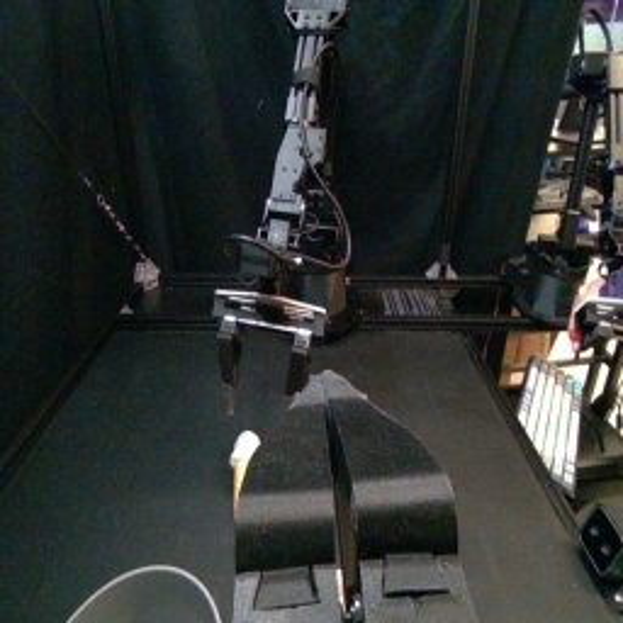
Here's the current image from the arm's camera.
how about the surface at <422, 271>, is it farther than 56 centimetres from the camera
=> yes
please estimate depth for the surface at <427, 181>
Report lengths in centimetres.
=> 105 centimetres
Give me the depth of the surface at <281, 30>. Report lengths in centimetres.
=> 95 centimetres
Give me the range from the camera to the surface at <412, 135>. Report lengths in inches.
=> 40 inches
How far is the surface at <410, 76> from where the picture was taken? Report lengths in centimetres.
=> 98 centimetres
